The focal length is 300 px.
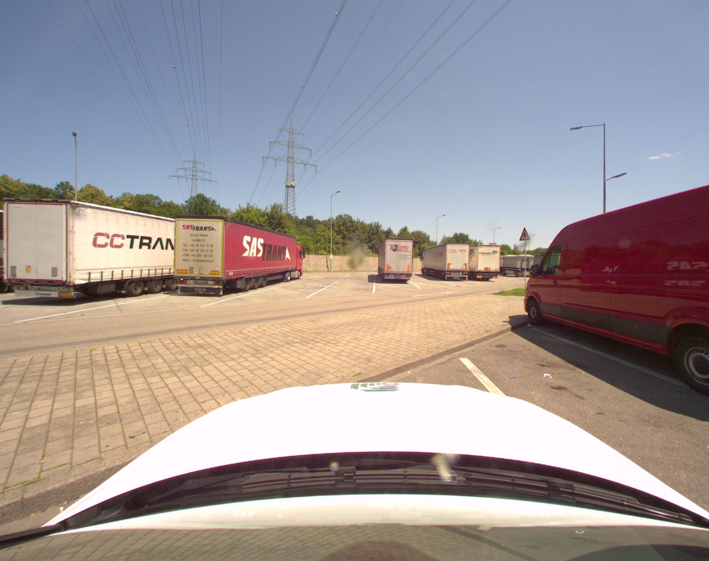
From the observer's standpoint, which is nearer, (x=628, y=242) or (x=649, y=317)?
(x=649, y=317)

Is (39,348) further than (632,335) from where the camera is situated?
Yes

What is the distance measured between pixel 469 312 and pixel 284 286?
52.2 ft

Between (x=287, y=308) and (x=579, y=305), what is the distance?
9.16 metres

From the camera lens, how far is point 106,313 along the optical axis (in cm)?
1111

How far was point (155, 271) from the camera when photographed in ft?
53.9

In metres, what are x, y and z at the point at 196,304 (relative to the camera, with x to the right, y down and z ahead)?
(-6.68, 1.00, 13.29)

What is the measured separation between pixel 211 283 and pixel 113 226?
15.1 feet

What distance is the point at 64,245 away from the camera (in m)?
11.7

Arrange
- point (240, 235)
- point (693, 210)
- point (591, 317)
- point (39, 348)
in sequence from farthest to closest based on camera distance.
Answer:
point (240, 235), point (39, 348), point (591, 317), point (693, 210)

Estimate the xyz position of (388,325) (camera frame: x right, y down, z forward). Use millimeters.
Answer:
(836, 1061, 7262)

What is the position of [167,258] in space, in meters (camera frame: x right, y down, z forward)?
(-10.30, -1.23, 17.26)

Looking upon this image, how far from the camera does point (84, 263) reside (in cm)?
1263

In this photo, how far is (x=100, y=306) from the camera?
12636 mm

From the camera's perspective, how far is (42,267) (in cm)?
1214

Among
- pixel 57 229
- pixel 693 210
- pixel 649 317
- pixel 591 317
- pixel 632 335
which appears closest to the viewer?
pixel 693 210

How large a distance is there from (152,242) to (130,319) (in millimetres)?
7921

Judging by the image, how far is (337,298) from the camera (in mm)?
15859

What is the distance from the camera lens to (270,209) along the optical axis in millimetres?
47279

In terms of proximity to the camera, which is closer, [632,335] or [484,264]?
[632,335]

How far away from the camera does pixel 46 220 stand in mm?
11988

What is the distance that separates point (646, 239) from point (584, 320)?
1.99 meters

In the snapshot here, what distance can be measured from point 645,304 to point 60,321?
1421 centimetres
